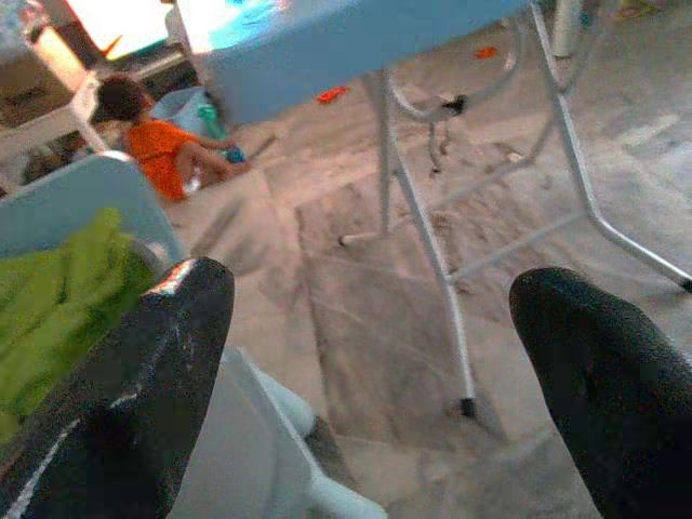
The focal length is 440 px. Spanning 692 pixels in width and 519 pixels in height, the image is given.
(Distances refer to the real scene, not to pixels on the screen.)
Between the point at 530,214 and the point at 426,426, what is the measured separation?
22.86 inches

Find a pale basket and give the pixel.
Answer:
[98, 195]

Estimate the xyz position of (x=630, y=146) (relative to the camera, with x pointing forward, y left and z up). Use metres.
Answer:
(1.145, -0.740, 0.296)

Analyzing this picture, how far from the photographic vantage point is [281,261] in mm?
1244

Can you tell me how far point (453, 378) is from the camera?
862 mm

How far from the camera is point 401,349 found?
0.937 m

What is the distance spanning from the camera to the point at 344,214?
1.302 metres

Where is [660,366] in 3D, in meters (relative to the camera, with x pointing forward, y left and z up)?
(0.060, -0.043, -0.015)

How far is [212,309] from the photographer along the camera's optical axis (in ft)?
0.280

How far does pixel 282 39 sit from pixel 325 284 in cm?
92.3

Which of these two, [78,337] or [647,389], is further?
[78,337]

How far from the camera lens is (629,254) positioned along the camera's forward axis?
925 mm

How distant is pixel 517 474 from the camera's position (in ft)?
2.394

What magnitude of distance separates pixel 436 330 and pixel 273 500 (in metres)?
0.527

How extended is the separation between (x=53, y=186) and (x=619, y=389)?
1.880ft

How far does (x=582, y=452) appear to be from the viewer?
7.6cm

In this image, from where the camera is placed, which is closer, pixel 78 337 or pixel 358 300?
pixel 78 337

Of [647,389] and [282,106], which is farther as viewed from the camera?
[282,106]
